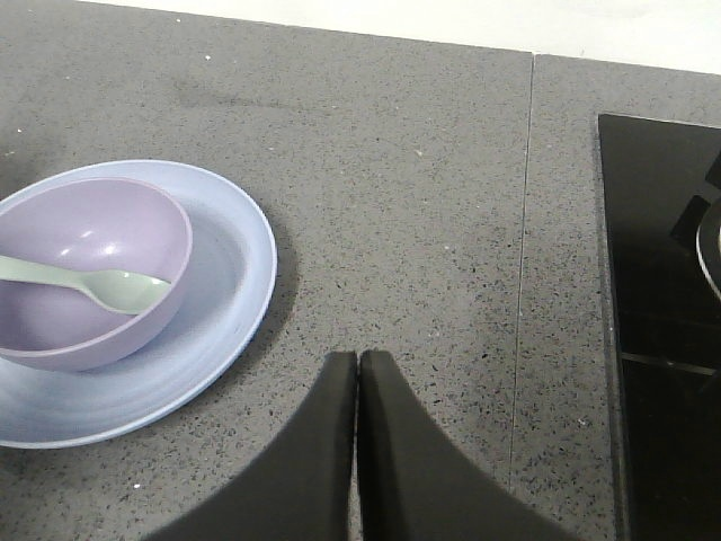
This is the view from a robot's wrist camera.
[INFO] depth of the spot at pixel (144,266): 38.1 cm
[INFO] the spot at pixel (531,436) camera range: 31.5 cm
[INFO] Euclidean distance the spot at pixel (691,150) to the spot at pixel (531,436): 31.5 cm
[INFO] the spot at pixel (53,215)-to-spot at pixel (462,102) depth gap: 16.8 cm
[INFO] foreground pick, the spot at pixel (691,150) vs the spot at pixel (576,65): the spot at pixel (691,150)
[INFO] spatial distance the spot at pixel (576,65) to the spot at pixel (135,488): 54.8 cm
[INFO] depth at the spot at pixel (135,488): 29.5 cm
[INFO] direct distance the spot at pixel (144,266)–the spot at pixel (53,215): 6.6 cm
